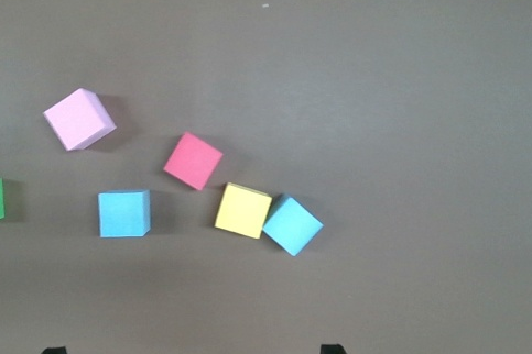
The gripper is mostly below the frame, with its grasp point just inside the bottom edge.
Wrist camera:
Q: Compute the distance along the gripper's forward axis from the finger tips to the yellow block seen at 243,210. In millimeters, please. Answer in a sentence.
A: It's 424 millimetres.
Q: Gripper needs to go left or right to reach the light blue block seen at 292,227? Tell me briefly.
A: right
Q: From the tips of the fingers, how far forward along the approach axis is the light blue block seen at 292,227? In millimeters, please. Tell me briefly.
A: 417 millimetres from the fingertips.
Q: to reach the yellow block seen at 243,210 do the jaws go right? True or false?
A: true
